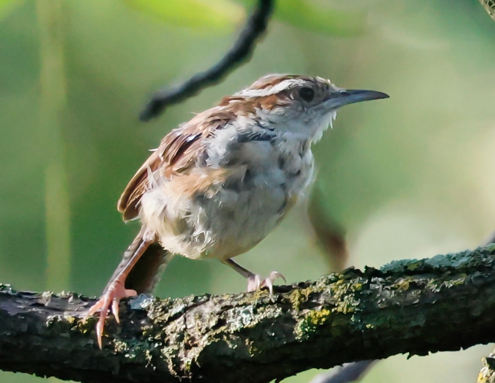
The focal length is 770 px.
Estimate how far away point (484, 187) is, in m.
0.30
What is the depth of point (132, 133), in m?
0.31
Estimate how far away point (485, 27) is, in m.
0.31
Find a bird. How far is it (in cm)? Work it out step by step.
Location: (223, 180)
Edges: (84, 319), (330, 81)
Apparent size = √((330 - 84)² + (319 - 81)²) = 342 px
Actual size ≈ 10.0 cm
Depth = focal length × actual size / apparent size = 770 × 10.0 / 342 = 22.5 cm
